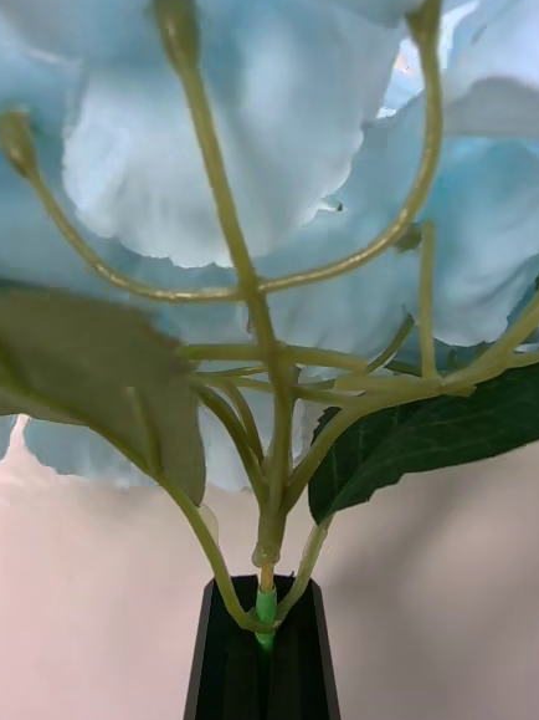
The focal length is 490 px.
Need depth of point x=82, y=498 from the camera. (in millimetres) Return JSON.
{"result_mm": 153}
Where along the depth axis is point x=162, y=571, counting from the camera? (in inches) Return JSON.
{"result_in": 5.8}
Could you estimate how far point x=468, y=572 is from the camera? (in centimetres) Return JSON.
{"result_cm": 14.3}
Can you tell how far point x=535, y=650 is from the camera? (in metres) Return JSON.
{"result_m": 0.138}
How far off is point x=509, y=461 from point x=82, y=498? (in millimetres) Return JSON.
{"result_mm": 132}
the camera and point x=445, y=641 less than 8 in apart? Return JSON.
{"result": true}
